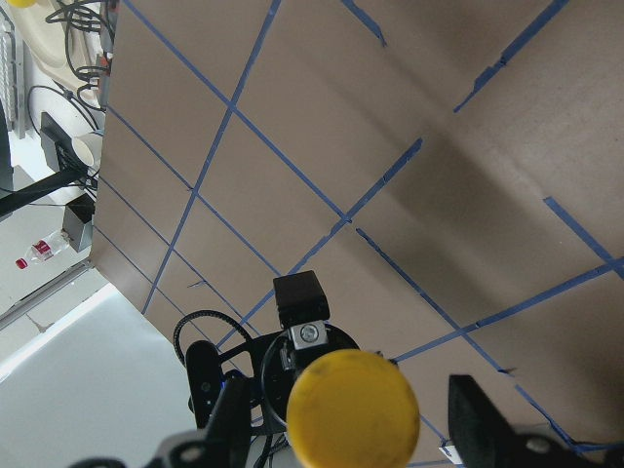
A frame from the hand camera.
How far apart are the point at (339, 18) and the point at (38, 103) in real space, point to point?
1.031 metres
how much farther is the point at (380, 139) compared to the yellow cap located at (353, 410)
0.375 metres
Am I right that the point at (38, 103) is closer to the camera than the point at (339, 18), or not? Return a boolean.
false
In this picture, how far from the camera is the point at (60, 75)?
0.993 metres
